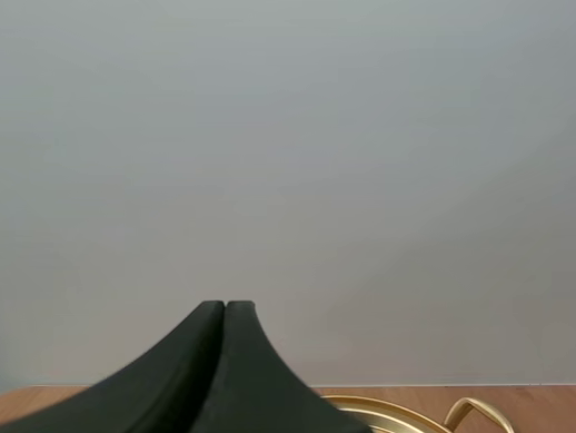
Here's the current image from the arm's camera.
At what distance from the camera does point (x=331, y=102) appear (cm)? ~37.3 centimetres
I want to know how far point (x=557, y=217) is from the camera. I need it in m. ~0.397 metres
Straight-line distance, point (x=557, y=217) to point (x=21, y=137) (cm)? ~49.8 centimetres
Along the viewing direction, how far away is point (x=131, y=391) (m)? ~0.067 metres
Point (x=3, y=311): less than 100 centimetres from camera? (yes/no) yes
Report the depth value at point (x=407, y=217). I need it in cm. ~40.1 centimetres
